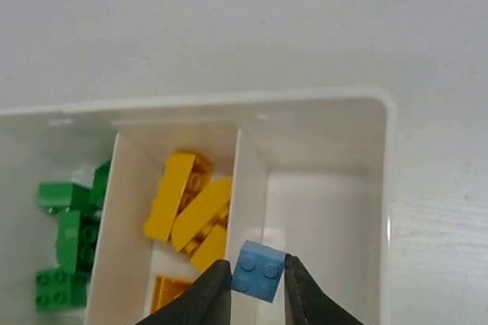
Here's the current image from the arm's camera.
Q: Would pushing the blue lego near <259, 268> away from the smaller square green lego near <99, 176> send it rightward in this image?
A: yes
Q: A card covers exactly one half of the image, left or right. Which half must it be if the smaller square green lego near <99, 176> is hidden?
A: left
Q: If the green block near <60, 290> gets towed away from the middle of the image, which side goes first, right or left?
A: left
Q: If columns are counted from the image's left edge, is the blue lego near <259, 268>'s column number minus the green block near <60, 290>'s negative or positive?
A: positive
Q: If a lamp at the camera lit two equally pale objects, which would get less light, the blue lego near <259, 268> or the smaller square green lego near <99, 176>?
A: the smaller square green lego
